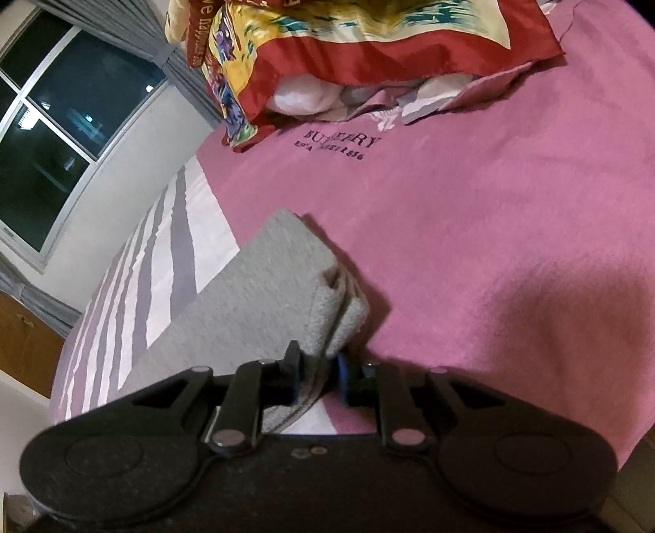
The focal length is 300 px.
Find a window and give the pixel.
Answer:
[61, 131]

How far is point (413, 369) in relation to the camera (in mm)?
124

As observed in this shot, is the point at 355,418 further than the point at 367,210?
No

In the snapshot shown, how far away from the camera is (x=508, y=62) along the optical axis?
17.2cm

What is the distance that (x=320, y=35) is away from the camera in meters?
0.257

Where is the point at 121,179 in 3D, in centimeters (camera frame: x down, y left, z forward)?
(-61.0, 122.2, 147.6)

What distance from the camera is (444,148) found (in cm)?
19.4

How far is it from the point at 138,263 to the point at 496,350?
69.1cm

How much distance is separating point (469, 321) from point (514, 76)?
0.215m

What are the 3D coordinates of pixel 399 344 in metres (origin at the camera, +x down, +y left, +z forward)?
(0.031, -0.037, 0.135)

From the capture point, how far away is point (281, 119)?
44.2 centimetres

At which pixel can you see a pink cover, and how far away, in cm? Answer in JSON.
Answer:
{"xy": [491, 213], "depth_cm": 14.2}

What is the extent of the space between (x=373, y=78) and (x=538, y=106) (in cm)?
17.6

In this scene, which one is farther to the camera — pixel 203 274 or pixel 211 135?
pixel 211 135

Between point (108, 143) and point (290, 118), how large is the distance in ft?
5.431

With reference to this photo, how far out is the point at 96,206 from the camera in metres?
1.453

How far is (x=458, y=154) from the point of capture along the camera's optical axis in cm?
18.2

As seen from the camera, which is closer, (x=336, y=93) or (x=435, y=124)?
(x=435, y=124)

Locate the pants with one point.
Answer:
[261,287]

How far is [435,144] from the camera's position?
0.663 feet
